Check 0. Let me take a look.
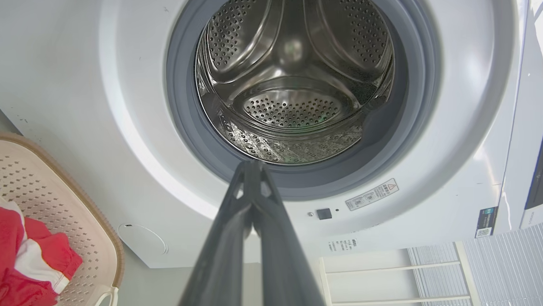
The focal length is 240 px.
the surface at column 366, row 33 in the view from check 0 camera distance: 58 centimetres
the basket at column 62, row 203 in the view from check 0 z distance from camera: 35 centimetres
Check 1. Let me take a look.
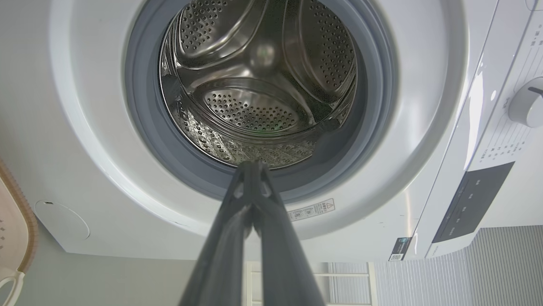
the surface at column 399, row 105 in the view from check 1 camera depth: 30 centimetres
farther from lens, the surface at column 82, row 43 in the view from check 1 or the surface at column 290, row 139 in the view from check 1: the surface at column 290, row 139 in the view from check 1
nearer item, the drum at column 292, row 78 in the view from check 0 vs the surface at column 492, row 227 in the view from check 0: the surface at column 492, row 227 in the view from check 0
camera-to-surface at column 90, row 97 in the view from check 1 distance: 31 centimetres
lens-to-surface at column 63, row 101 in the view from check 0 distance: 33 centimetres
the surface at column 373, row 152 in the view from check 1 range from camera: 34 centimetres
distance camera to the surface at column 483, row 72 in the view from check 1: 27 centimetres
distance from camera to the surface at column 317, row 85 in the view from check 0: 69 centimetres
